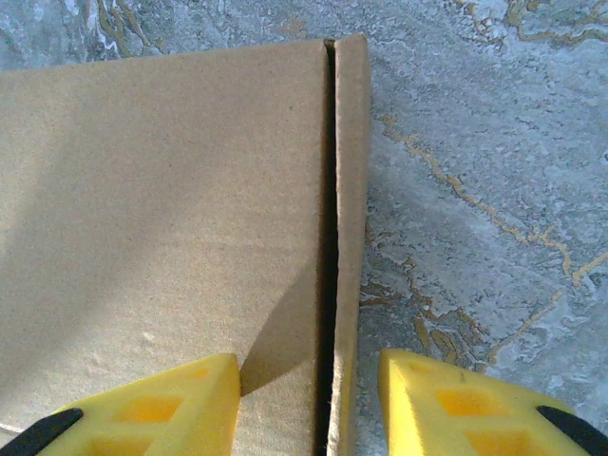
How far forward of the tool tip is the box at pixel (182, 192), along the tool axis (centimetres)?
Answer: 3.8 centimetres
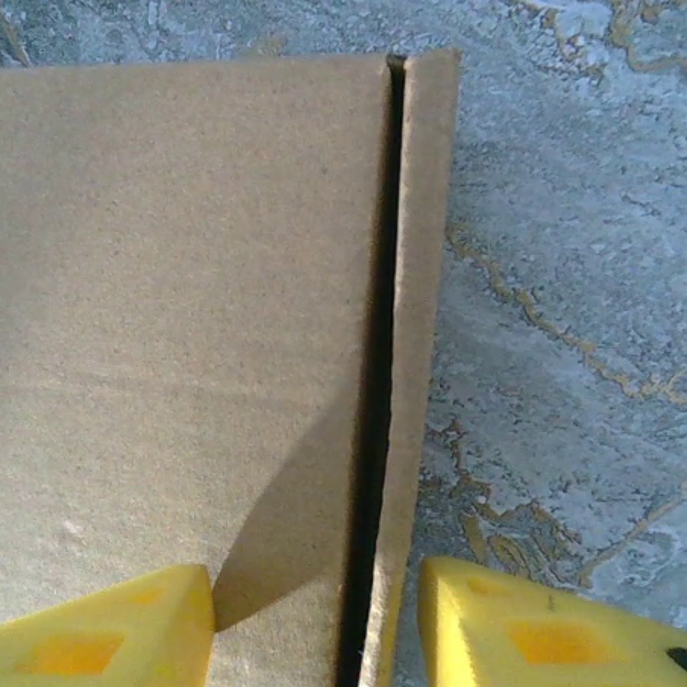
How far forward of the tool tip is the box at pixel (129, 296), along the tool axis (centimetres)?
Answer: 3.7 centimetres
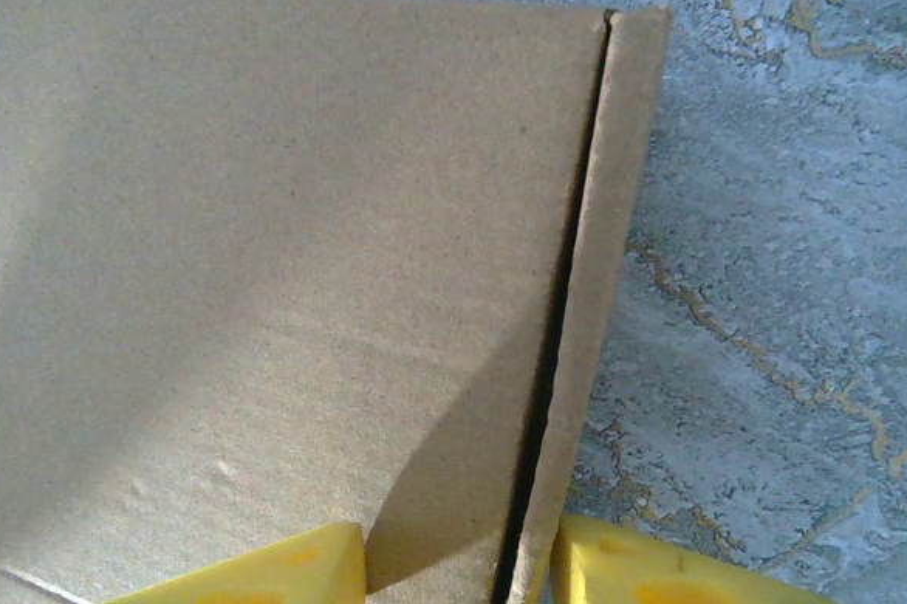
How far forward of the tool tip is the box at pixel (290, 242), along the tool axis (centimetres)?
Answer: 4.2 centimetres
